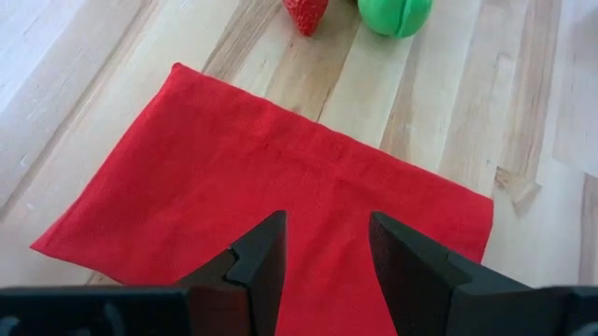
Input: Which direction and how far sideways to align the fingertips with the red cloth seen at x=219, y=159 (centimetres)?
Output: Estimate: 6.2 centimetres to the left.
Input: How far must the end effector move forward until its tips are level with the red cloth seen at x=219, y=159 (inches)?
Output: About 3.3 inches, forward only.
